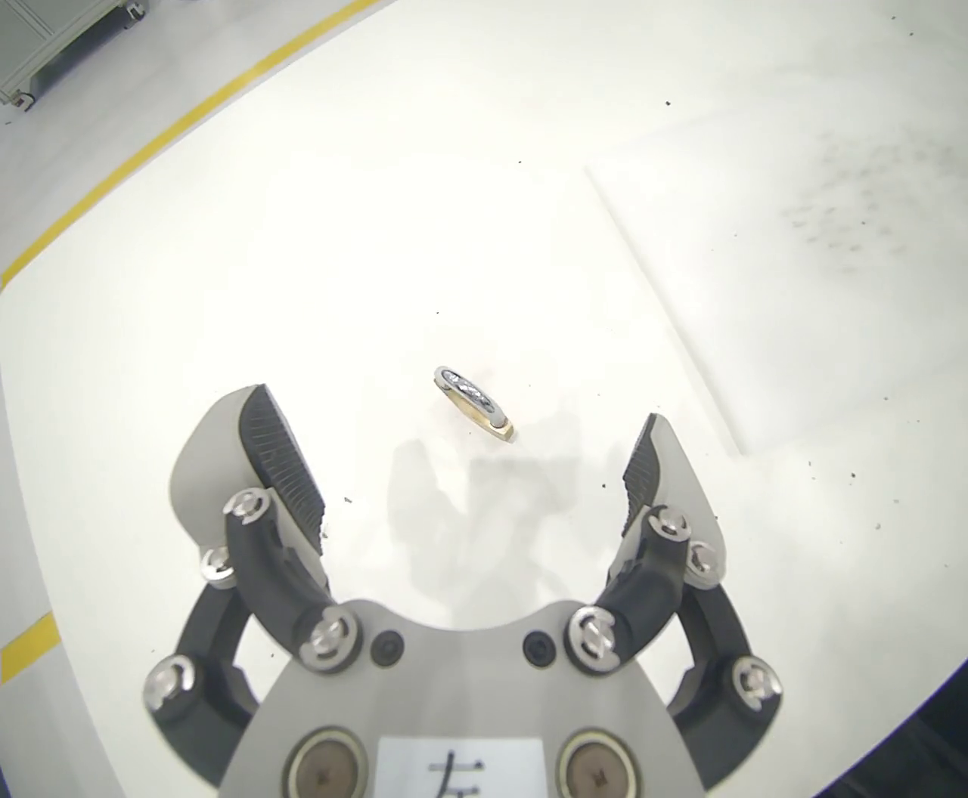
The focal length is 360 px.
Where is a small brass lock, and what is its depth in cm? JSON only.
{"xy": [473, 404], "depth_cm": 17.9}
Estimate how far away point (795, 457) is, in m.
0.18
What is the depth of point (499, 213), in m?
0.23
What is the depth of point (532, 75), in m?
0.26
